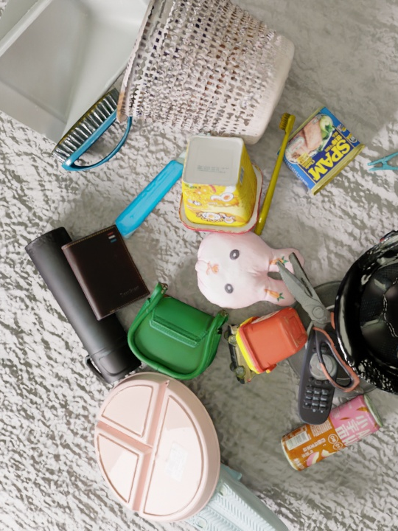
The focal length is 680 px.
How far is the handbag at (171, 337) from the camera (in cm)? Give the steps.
Edges: (135, 316), (216, 353)
Actual size across the view: about 13.3 cm
Apparent size = sqrt((216 - 135)^2 + (353 - 316)^2) = 89 px
Distance from the camera = focal length * actual size / apparent size = 680 * 13.3 / 89 = 101.6 cm
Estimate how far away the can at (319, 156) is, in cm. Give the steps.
Edges: (294, 173), (344, 125)
Actual size across the view: about 10.0 cm
Apparent size = sqrt((344 - 294)^2 + (173 - 125)^2) = 69 px
Distance from the camera = focal length * actual size / apparent size = 680 * 10.0 / 69 = 98.6 cm
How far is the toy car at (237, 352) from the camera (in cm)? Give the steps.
Edges: (227, 325), (248, 382)
Actual size across the view: about 9.2 cm
Apparent size = sqrt((248 - 227)^2 + (382 - 325)^2) = 61 px
Distance from the camera = focal length * actual size / apparent size = 680 * 9.2 / 61 = 102.6 cm
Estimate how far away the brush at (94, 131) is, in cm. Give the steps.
Edges: (55, 156), (118, 92)
Actual size across the view: about 13.4 cm
Apparent size = sqrt((118 - 55)^2 + (156 - 92)^2) = 90 px
Distance from the camera = focal length * actual size / apparent size = 680 * 13.4 / 90 = 101.2 cm
